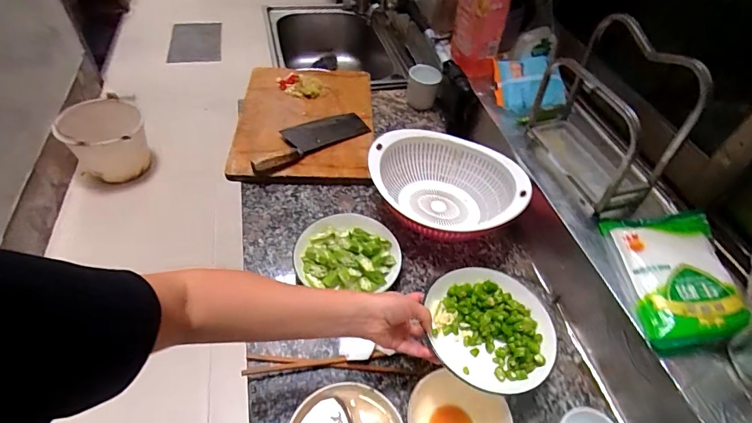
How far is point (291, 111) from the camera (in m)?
0.93
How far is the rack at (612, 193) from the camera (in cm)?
62.9
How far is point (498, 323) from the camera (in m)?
0.54
